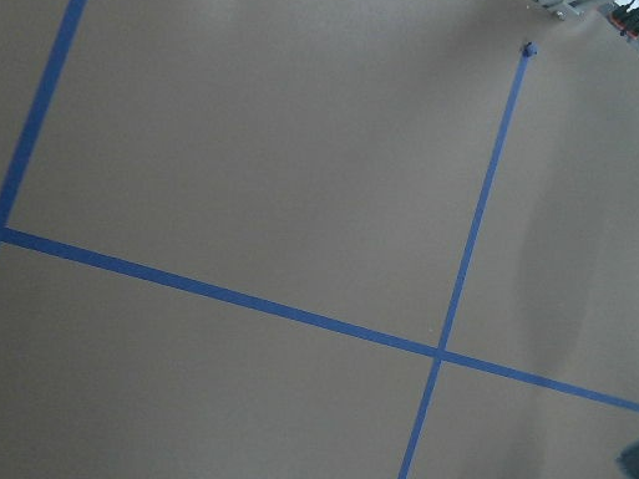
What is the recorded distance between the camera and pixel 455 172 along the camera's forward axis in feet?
1.854

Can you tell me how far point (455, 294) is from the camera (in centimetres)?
57.3

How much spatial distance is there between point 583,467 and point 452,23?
0.526 meters

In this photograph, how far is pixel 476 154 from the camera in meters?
0.576

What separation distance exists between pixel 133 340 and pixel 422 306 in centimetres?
26.8

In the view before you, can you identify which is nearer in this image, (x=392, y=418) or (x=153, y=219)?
(x=153, y=219)

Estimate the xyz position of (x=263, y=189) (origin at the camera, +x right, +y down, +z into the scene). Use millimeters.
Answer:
(-46, -41, 479)

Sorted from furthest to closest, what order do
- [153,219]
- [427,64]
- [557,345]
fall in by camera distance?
[557,345] > [427,64] > [153,219]

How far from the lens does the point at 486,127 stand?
22.81 inches

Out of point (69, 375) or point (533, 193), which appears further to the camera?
point (533, 193)

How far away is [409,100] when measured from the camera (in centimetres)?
53.7

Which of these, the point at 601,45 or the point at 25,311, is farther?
the point at 601,45

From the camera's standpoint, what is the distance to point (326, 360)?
513mm

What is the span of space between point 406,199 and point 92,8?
0.981 ft

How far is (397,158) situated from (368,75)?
0.078 metres

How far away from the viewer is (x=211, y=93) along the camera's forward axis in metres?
0.456

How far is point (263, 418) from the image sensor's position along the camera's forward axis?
48.8cm

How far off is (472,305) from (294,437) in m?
0.223

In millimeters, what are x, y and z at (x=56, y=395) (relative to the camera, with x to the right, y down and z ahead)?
(-189, 112, 416)

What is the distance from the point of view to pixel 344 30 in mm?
504

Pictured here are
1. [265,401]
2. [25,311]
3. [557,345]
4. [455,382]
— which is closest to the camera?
[25,311]

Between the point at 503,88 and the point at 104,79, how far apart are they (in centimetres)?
37.9

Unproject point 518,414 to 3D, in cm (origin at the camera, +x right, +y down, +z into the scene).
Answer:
(21.8, 19.2, 62.2)
